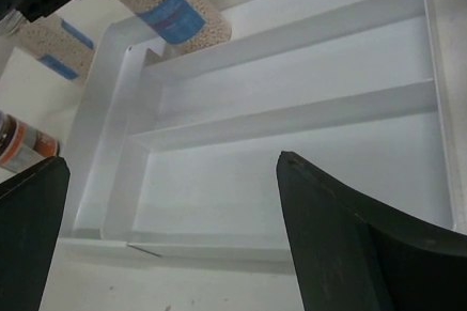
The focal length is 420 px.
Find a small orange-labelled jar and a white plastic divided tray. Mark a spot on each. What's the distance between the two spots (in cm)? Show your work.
Small orange-labelled jar: pixel (4, 141), depth ≈ 48.3 cm
White plastic divided tray: pixel (323, 77), depth ≈ 33.6 cm
Offset in the image plane ≈ 32.5 cm
Depth offset = 48.3 - 33.6 = 14.7 cm
Straight-line distance = √(offset in the image plane² + depth offset²) = √(32.5² + 14.7²) = 35.7 cm
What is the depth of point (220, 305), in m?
0.300
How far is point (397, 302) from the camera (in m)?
0.065
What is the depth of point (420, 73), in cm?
28.7
